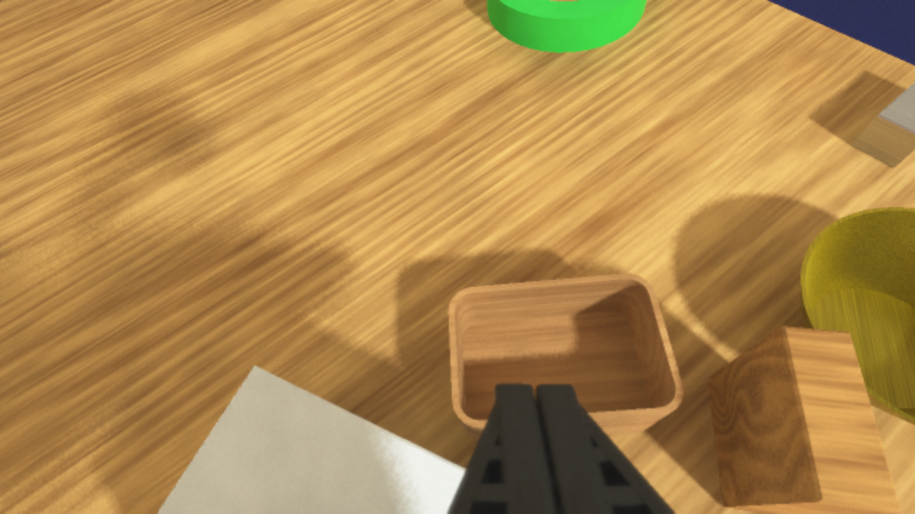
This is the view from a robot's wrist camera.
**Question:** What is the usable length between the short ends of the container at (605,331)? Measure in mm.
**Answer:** 76 millimeters

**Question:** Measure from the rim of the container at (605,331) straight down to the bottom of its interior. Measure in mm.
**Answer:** 34 millimeters

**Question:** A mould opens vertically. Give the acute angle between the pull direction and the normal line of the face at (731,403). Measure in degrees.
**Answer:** 90°

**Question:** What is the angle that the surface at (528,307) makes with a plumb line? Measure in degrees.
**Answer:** 0°

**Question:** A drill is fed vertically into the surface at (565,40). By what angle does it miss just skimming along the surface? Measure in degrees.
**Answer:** 0°

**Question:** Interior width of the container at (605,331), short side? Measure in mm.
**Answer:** 50 millimeters

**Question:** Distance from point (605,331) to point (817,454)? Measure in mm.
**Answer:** 91 millimeters

